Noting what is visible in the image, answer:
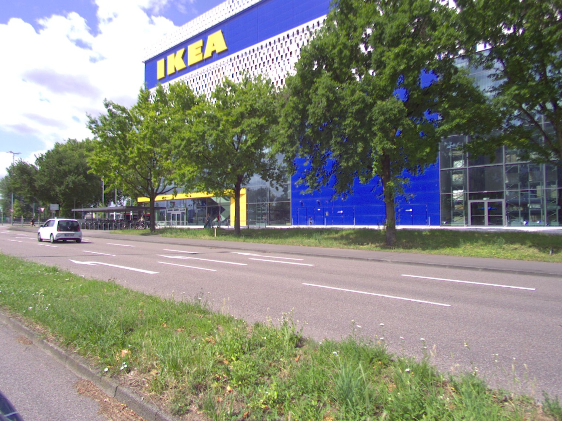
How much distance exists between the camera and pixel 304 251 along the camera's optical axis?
58.1 feet

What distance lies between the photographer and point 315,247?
19.8m

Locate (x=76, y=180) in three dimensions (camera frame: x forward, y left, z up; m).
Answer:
(45.10, 27.18, 3.89)

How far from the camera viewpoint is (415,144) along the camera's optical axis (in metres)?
17.4

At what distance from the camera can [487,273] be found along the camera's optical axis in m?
11.6

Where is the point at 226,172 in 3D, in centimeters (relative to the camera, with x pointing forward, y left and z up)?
(2487, 395, 263)

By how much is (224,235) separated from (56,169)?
2967 centimetres

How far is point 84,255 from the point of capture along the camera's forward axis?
1378 cm

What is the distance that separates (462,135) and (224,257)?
44.0 feet

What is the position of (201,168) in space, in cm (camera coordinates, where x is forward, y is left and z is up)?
(2578, 594, 305)

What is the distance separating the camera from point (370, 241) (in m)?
22.0

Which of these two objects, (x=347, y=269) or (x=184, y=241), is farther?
(x=184, y=241)

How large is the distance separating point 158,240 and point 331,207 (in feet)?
66.2

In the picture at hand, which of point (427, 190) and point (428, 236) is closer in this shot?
point (428, 236)

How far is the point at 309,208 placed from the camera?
41.7 meters

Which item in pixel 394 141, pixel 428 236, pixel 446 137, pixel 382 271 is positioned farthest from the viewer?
pixel 428 236

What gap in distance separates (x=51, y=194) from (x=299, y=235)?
129ft

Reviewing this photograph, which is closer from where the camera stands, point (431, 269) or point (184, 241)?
point (431, 269)

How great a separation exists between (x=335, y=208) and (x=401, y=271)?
28.4 m

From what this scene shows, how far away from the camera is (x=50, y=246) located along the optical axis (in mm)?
18360

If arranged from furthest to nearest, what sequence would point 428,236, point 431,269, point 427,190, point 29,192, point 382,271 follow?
point 29,192
point 427,190
point 428,236
point 431,269
point 382,271

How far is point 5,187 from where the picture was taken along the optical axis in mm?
45456

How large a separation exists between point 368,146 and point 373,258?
497 cm
